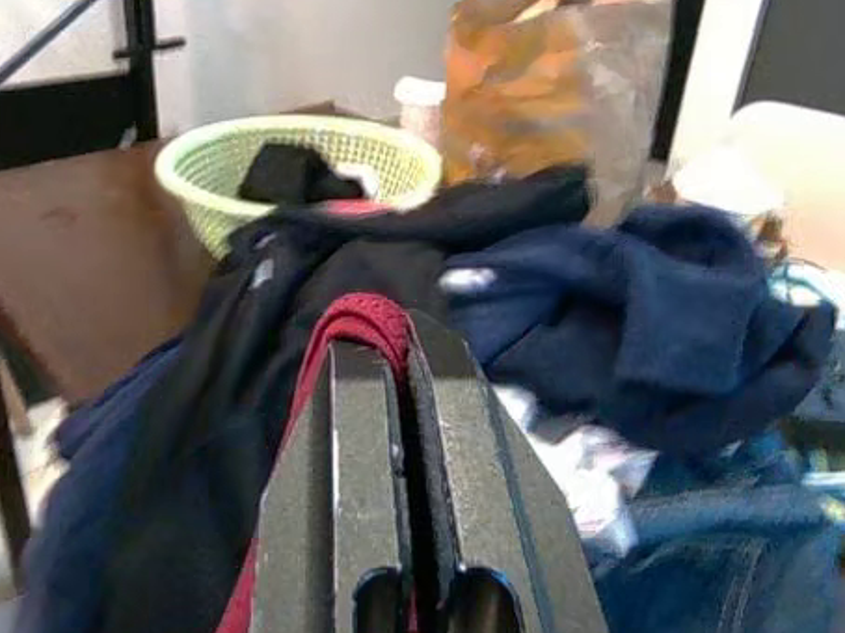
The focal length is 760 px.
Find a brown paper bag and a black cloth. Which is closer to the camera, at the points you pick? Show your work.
Brown paper bag: at (557, 64), depth ≈ 67.3 cm
Black cloth: at (287, 174), depth ≈ 77.5 cm
Compare the depths: 67.3 < 77.5
Answer: brown paper bag
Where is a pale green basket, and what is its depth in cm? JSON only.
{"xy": [201, 166], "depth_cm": 81.8}
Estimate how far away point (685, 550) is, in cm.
31.3
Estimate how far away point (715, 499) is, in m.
0.32
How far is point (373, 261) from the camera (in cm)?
38.2
